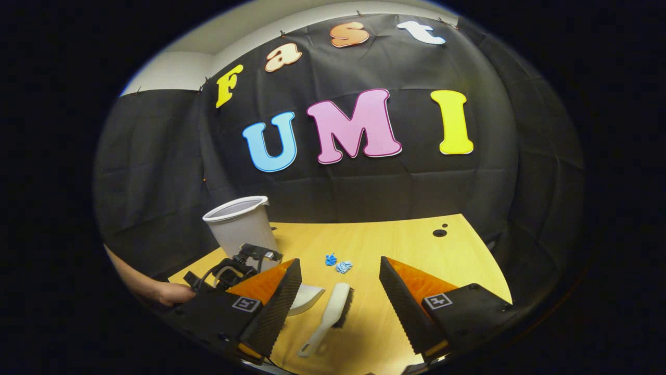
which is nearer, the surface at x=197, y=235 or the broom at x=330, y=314 The closer one is the broom at x=330, y=314.
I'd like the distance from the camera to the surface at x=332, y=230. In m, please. 0.681 m, roughly.
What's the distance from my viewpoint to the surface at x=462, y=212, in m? 0.535 m or so.
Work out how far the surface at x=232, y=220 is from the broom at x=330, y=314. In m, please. The distance is about 0.347 m.
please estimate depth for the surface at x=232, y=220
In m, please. 0.375 m.
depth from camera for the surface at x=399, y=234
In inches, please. It's 21.6 in away.
